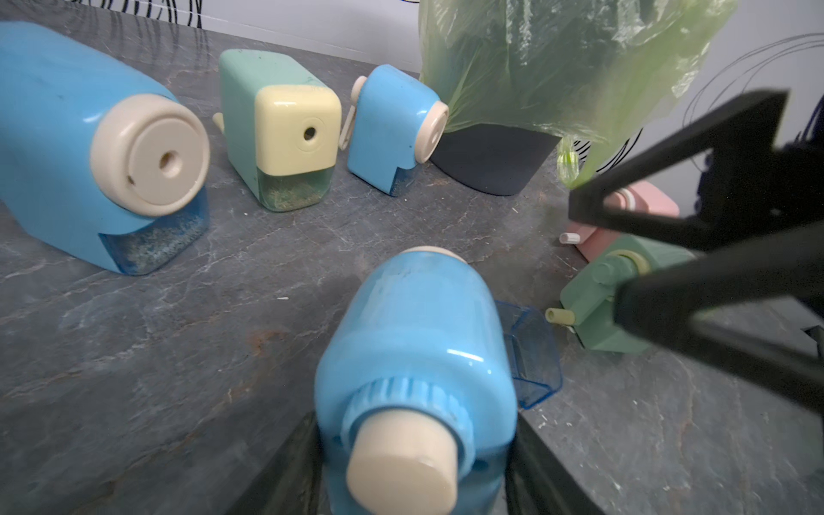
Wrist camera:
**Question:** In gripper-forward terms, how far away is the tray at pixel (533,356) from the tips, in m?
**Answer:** Around 0.09 m.

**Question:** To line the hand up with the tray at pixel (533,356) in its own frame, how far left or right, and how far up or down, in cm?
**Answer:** Right: 9 cm and down: 6 cm.

